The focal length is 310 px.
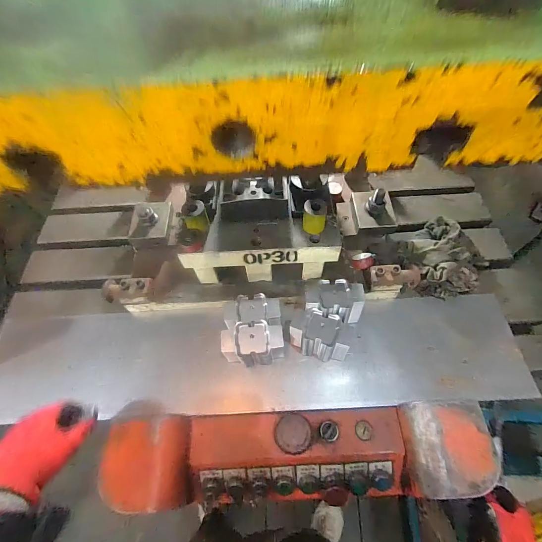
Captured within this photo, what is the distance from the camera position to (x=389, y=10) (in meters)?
0.209

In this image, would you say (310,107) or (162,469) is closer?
(310,107)

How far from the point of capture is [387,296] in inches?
24.82

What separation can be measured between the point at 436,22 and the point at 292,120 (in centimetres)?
11.2

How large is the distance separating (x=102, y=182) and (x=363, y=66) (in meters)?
0.205

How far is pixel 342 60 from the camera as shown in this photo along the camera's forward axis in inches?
7.38

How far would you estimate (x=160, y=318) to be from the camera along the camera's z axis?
622mm

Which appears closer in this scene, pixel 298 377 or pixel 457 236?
pixel 298 377

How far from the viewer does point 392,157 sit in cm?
24.0

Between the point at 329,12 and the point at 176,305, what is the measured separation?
1.751 feet

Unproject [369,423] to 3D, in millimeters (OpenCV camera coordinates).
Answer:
(166, 257, 522)

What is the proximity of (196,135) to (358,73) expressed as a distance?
112 millimetres

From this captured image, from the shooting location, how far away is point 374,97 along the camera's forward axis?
0.199 m

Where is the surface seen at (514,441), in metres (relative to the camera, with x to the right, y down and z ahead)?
(0.788, 0.551, 1.006)

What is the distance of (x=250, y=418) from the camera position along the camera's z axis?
0.539 m

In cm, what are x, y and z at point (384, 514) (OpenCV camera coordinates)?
(40.8, 87.7, 111.9)

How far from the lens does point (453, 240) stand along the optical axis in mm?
630

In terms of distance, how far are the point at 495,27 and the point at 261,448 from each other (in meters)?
0.579

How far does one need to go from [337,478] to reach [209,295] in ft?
1.280

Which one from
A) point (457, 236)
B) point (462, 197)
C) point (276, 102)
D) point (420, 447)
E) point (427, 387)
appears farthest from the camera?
point (462, 197)

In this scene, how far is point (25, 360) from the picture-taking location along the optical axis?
595 mm

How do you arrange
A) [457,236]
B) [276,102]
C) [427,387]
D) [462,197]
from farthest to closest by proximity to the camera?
[462,197] → [457,236] → [427,387] → [276,102]

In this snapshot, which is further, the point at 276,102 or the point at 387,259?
the point at 387,259
